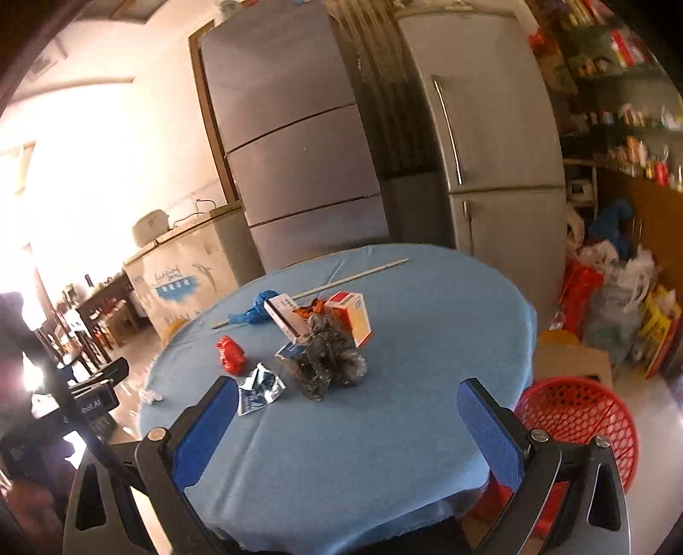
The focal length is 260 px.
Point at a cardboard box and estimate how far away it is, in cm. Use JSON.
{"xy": [345, 307], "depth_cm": 39.6}
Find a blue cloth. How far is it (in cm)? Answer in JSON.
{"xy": [359, 467], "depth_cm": 24.5}
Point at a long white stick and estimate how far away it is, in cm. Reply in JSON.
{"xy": [373, 270], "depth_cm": 69.4}
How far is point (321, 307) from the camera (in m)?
0.411
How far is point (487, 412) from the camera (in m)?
0.080
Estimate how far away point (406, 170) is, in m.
1.445
